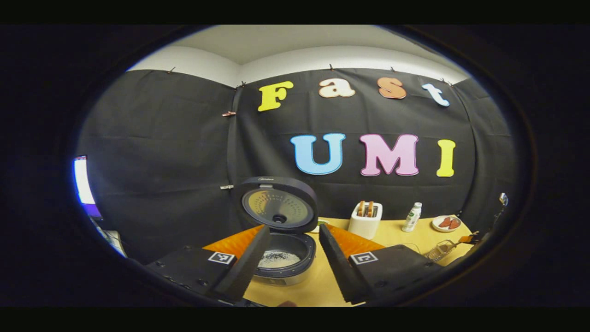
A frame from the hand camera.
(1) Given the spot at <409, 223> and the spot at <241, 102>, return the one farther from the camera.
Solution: spot at <241, 102>
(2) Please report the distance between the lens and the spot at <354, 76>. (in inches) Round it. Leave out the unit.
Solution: 29
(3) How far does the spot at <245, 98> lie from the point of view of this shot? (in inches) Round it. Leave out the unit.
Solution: 43
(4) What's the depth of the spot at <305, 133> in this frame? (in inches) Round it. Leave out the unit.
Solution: 37
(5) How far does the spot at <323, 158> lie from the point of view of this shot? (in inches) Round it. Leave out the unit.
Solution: 36
